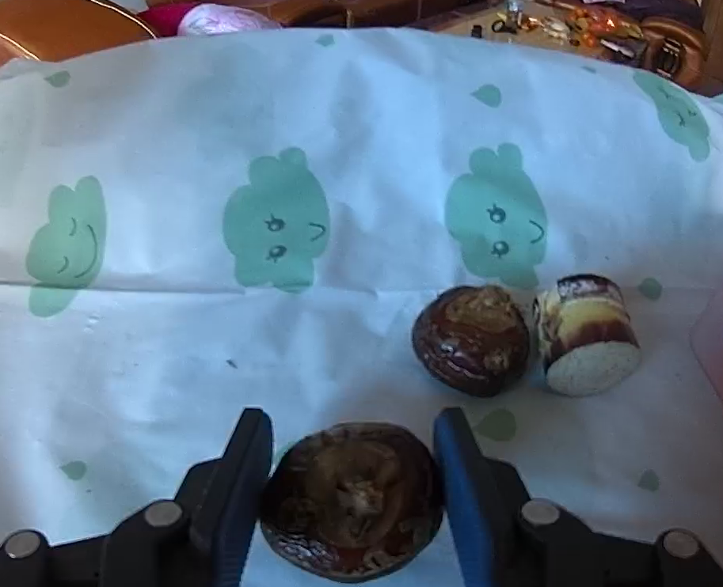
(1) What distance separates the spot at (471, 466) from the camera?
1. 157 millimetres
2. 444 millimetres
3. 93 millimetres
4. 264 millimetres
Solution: 3
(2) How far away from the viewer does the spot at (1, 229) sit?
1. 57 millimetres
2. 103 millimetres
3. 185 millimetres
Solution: 3
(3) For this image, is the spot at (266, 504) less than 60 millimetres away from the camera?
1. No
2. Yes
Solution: 1
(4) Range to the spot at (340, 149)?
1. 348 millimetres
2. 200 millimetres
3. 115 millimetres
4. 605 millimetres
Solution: 2
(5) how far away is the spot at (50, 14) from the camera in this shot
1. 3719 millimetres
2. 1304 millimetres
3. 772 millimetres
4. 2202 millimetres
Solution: 3
